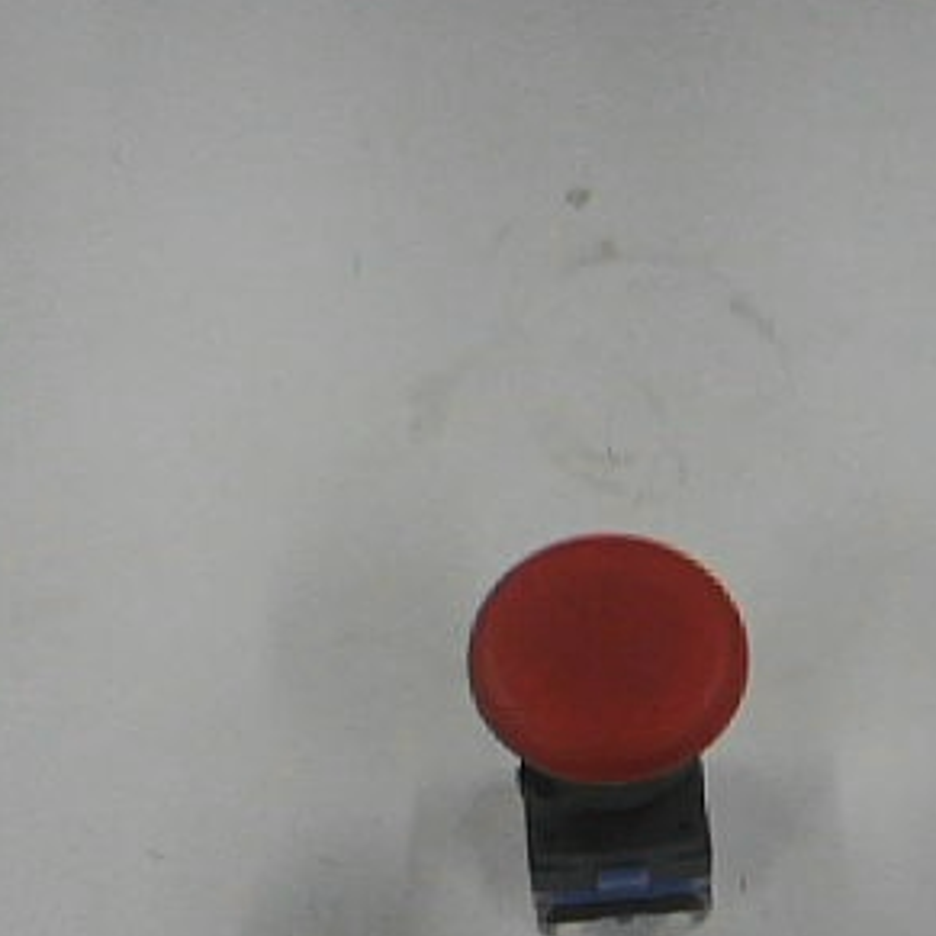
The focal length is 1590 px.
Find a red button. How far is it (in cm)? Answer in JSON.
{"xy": [606, 651], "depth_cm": 20.8}
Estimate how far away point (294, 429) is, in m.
0.327
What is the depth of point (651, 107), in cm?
37.2
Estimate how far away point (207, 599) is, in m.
0.307
